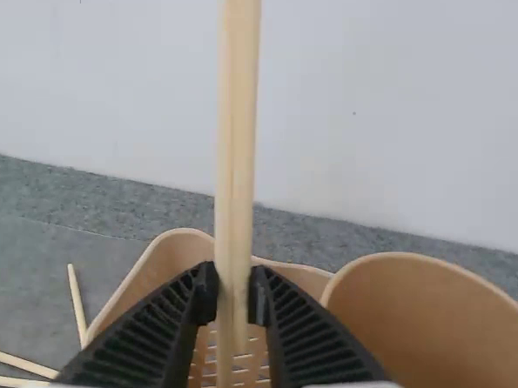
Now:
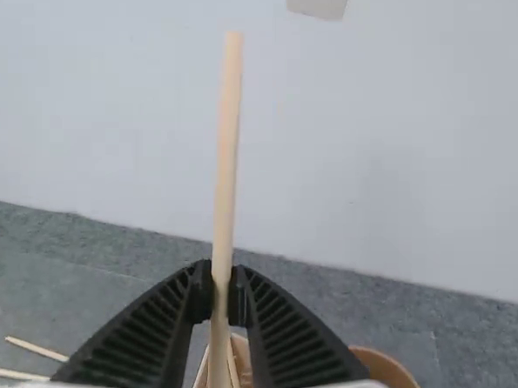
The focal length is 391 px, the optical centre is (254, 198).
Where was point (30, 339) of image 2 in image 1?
out of view
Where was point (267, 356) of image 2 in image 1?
on the gripper
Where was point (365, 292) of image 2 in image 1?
[364, 245]
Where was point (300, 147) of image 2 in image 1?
[288, 44]
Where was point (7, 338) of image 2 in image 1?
out of view
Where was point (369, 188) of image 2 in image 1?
[376, 106]
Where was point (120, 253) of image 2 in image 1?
[41, 196]
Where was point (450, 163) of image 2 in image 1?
[483, 67]
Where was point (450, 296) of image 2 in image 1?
[466, 250]
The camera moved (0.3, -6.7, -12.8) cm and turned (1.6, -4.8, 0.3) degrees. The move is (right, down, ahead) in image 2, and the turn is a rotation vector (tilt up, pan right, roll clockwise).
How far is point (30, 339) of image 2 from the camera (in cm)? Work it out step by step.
Same point in image 1: out of view, so can't triangulate
Estimated depth ≈ 43.8 cm
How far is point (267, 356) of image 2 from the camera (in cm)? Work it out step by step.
Same point in image 1: it moves with the camera, so can't triangulate
Estimated depth ≈ 8.8 cm
